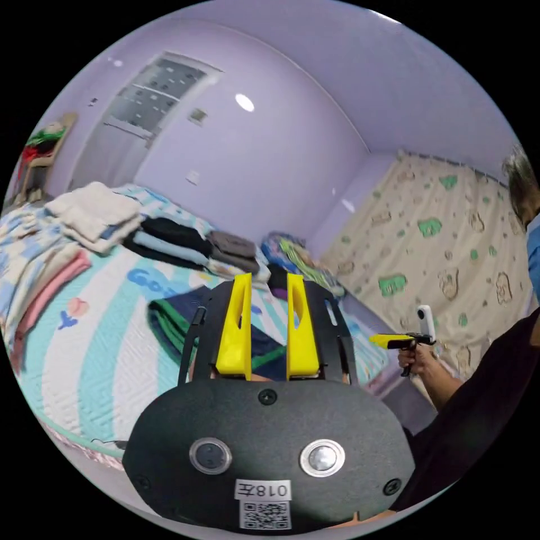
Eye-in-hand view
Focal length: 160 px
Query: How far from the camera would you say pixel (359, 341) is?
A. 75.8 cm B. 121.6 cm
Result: B. 121.6 cm
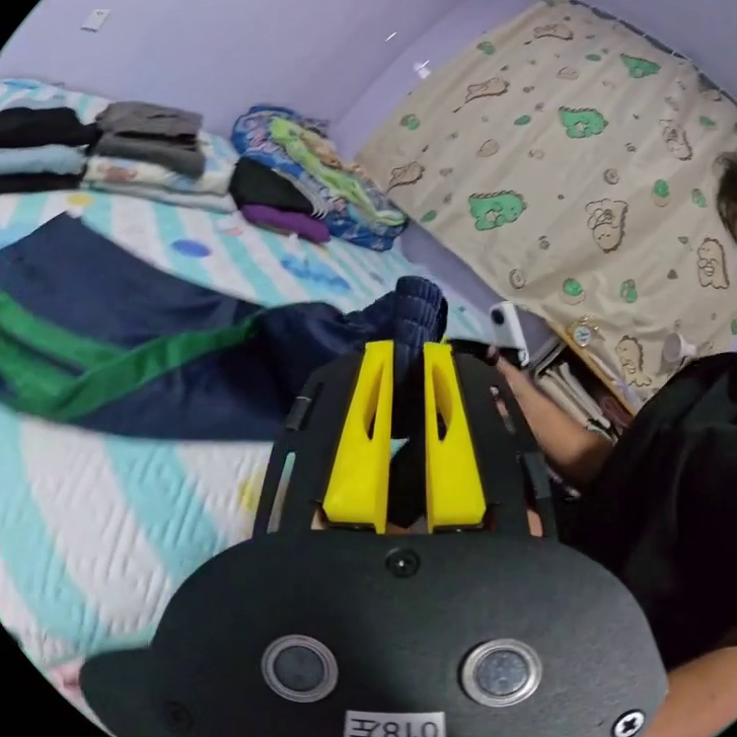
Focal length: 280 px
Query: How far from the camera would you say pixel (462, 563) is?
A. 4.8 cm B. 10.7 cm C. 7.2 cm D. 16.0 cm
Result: A. 4.8 cm
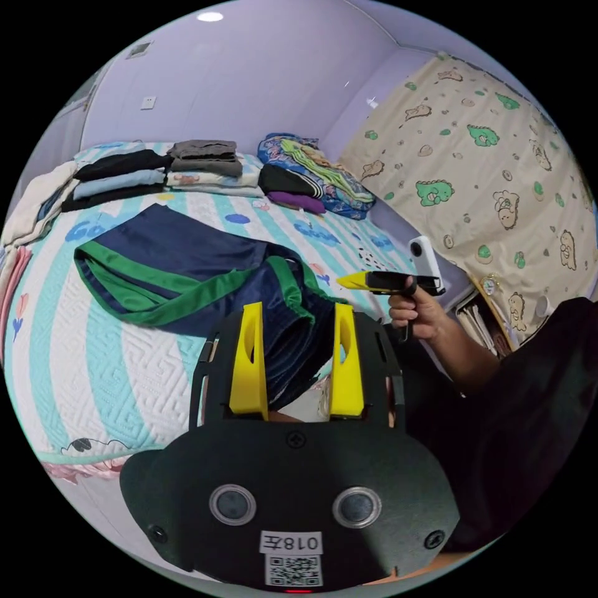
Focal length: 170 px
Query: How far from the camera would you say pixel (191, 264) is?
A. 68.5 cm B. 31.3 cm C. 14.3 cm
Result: B. 31.3 cm
